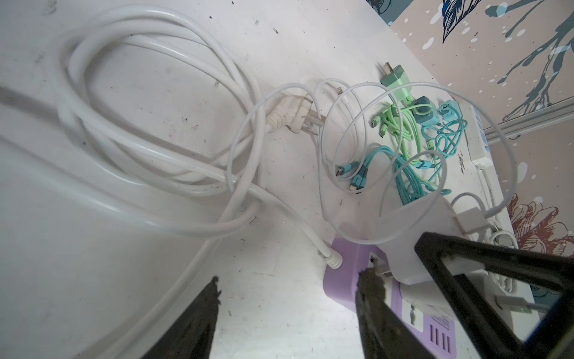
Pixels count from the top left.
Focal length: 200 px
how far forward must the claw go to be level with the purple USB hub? 1.2 inches
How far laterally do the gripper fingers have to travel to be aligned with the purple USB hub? 4.9 inches right
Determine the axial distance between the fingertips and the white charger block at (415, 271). 1.5 inches
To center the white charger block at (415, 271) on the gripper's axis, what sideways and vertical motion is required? 3.7 inches right; 1.4 inches down
